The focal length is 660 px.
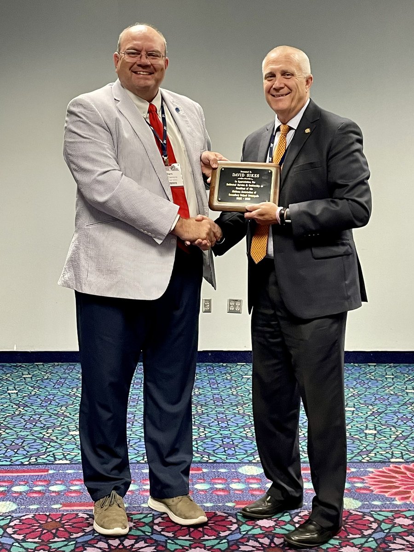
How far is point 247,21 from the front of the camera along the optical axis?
525 cm

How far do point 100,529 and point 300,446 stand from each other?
1364mm

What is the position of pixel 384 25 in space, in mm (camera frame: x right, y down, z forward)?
(1419, -1999, 5246)

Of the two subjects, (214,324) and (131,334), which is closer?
(131,334)

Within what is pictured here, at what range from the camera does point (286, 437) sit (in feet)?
8.64

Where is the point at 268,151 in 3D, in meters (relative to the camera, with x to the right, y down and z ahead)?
(0.25, -0.50, 2.62)

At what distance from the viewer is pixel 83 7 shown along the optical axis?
17.0 feet

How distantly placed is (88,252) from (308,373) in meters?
0.94

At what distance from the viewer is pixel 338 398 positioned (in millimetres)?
2441

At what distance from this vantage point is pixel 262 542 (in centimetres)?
242

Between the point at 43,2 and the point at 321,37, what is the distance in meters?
2.22

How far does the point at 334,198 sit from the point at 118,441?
125 cm

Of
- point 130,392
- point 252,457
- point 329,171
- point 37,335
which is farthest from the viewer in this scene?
point 37,335

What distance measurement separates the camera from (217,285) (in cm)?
541

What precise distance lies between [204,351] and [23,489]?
2709mm

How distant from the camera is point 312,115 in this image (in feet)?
8.07

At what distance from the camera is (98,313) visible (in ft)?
8.26

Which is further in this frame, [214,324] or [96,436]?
[214,324]

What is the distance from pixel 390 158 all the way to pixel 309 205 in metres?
3.26

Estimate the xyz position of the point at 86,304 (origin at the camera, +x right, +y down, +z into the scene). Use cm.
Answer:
(-47, 11, 254)

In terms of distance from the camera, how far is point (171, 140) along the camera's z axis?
263 centimetres

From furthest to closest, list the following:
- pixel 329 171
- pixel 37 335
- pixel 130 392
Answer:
1. pixel 37 335
2. pixel 130 392
3. pixel 329 171

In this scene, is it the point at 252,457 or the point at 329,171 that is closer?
the point at 329,171
